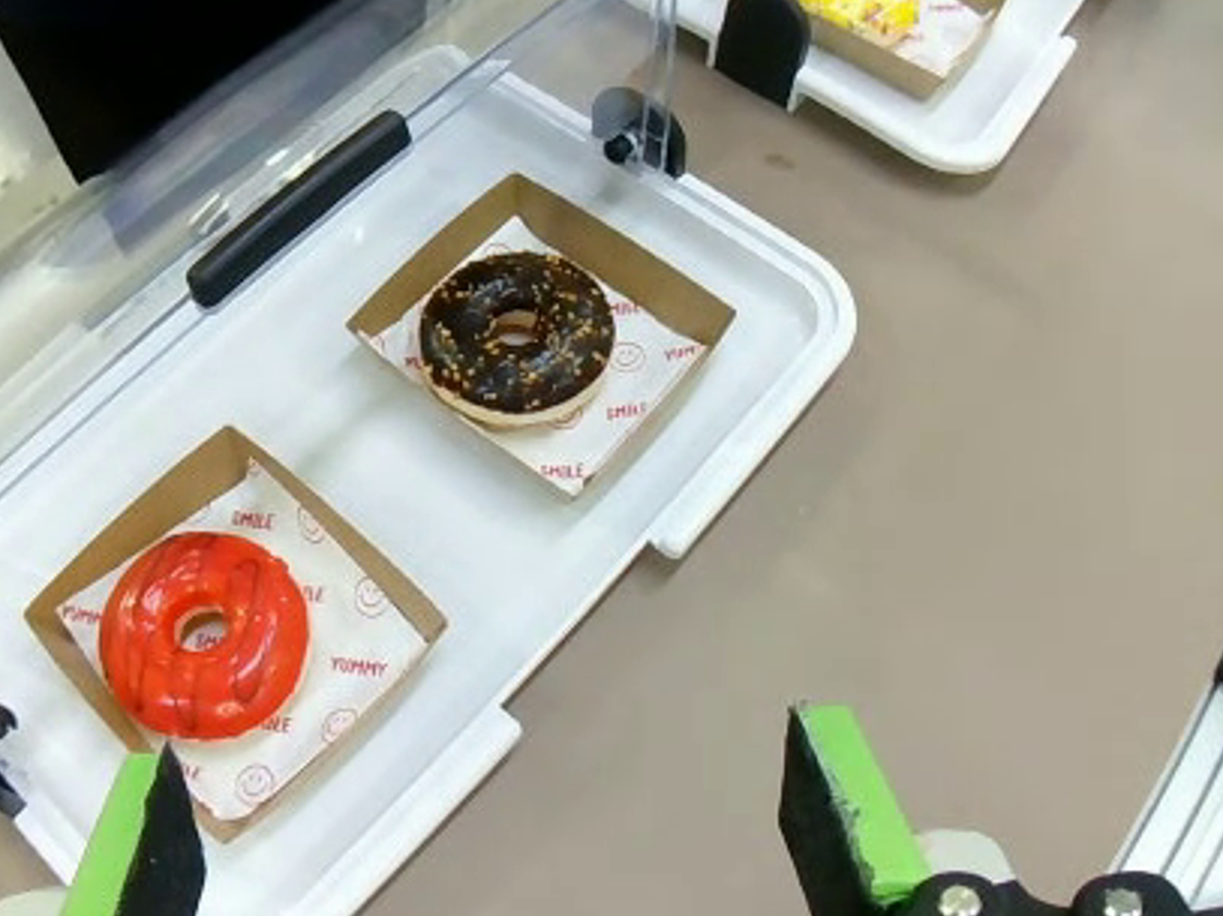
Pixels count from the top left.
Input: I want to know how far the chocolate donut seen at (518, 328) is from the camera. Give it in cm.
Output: Depth: 51.4 cm.
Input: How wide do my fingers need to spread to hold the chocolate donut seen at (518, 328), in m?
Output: 0.090 m or so.
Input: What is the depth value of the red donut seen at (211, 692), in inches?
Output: 16.7 in from the camera.
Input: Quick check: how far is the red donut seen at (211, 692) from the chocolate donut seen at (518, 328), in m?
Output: Approximately 0.219 m.
